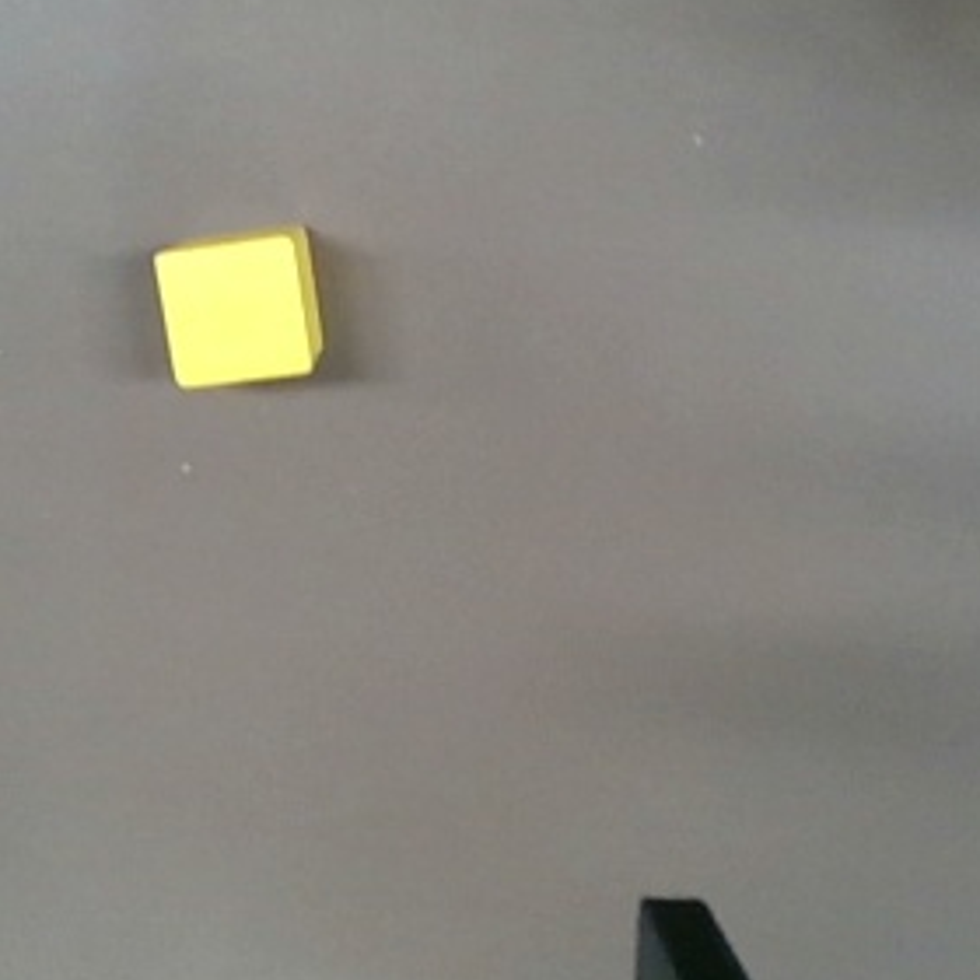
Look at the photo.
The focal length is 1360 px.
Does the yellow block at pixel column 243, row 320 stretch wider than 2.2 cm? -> yes
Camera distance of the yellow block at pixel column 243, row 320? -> It's about 0.482 m away.
